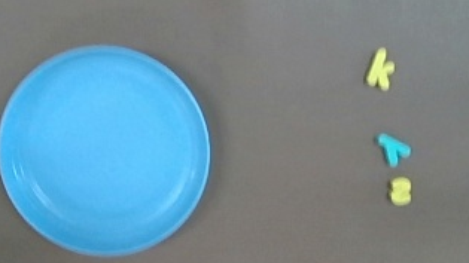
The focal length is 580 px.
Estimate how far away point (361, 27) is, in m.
0.545
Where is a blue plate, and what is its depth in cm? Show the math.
Position in the image: (101, 135)
Edges: (104, 46), (104, 254)
Span in the image = 254 − 46 = 208 px
True span ≈ 19.9 cm
Distance = focal length × true span ÷ span in the image = 580 × 19.9 ÷ 208 = 55.5 cm
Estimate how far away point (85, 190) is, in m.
0.564
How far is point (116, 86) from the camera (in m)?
0.546
